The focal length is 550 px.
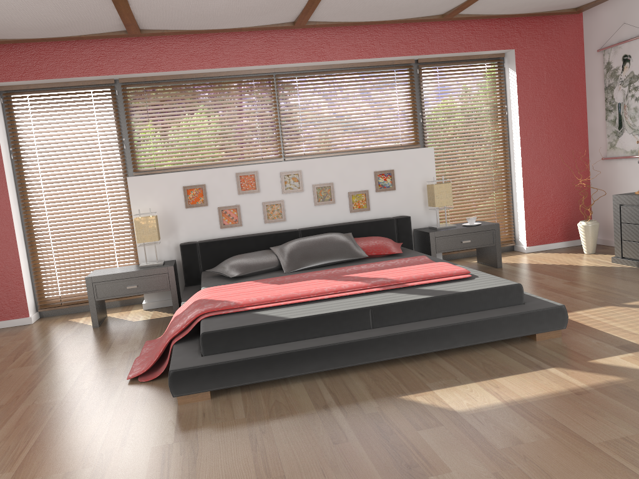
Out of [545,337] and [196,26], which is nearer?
[545,337]

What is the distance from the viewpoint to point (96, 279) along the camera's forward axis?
4.49 meters

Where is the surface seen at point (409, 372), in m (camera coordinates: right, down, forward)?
(0.46, 0.68, 2.84)

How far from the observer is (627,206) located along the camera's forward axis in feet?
15.5

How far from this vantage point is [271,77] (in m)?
5.37

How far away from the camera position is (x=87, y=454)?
2.31m

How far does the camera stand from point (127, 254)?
17.1 feet

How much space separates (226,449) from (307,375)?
0.80 m

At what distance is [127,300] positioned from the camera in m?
5.28

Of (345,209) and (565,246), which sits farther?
(565,246)

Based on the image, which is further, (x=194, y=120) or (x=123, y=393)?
(x=194, y=120)

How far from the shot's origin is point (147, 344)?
12.5 feet

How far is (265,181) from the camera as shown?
514 centimetres

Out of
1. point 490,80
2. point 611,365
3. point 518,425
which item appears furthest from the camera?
point 490,80

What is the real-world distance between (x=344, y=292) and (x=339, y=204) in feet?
6.76

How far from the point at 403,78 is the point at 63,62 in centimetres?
316

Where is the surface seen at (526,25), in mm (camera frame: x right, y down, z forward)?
(2109, -2179, 5626)

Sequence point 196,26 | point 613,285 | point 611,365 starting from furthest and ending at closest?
point 196,26 > point 613,285 > point 611,365

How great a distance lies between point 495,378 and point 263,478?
1.26m

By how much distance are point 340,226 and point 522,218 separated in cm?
210

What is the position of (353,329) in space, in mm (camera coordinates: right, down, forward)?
(186, 492, 3019)

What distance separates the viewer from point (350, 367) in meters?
3.00

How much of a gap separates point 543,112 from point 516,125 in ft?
1.01
